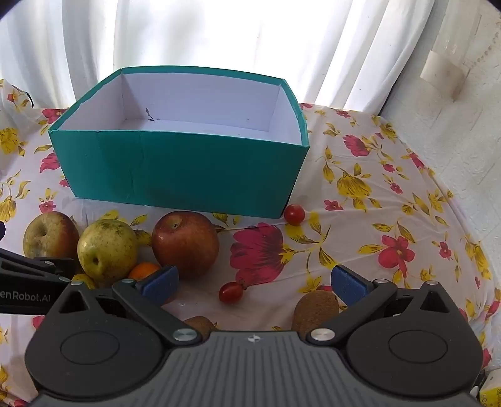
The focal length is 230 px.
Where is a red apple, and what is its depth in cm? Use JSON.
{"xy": [185, 242], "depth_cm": 19.1}
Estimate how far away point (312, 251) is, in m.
0.27
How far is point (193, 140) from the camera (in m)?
0.19
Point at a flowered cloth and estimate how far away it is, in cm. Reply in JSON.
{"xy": [379, 215], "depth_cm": 32.9}
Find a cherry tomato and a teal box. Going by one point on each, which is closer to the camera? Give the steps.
Cherry tomato: pixel (293, 213), depth ≈ 27.6 cm
Teal box: pixel (180, 137), depth ≈ 19.1 cm
Depths: 19.1 < 27.6
Answer: teal box
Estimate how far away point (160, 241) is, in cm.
19.4
